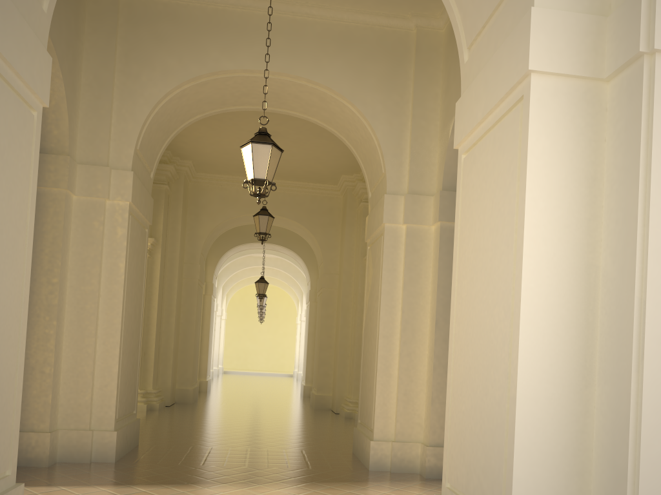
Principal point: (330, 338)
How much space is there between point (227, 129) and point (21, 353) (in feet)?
31.3

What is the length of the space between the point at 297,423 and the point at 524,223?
9816 millimetres

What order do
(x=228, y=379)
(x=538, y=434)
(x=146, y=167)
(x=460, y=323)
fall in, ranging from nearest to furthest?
(x=538, y=434) → (x=460, y=323) → (x=146, y=167) → (x=228, y=379)

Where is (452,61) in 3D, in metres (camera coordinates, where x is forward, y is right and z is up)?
(7.81, 1.68, 3.82)

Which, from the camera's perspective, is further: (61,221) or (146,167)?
(146,167)

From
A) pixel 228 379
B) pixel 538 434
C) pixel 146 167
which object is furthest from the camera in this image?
pixel 228 379

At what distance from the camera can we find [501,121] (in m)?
4.28

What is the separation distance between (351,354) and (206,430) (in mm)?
5476

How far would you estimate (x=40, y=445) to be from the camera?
7157 millimetres

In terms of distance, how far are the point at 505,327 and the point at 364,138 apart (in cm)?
574

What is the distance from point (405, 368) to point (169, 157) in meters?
9.83

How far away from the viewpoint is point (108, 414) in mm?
7696

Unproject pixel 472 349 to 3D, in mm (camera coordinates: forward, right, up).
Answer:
(4523, 1134, -97)

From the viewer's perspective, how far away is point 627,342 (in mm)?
3466

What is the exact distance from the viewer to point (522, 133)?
3838 millimetres

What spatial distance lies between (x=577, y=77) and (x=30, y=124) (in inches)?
162

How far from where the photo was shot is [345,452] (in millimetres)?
9435

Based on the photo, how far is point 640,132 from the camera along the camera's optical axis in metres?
3.46

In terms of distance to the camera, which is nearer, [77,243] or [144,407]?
[77,243]

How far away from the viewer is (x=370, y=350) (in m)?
8.78

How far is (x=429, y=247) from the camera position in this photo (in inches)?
323

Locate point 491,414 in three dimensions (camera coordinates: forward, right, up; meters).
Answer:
(4.07, 1.16, -0.56)
